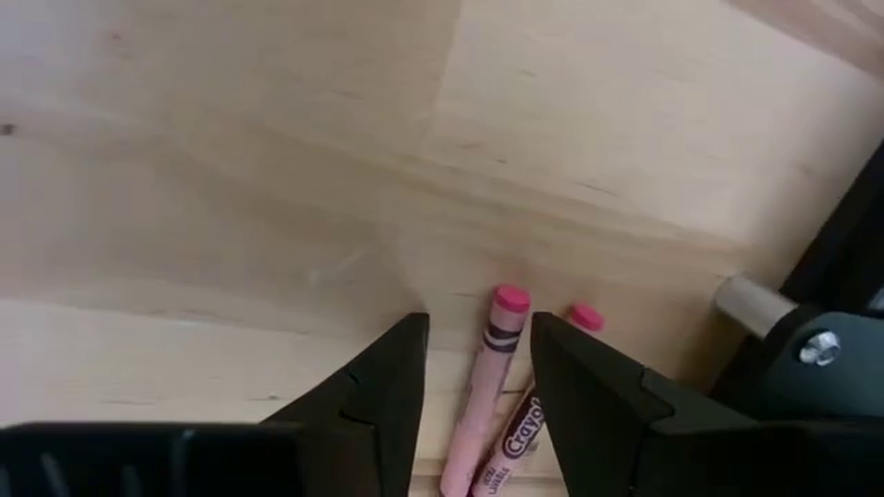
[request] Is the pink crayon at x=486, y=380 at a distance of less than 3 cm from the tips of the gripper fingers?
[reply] Yes
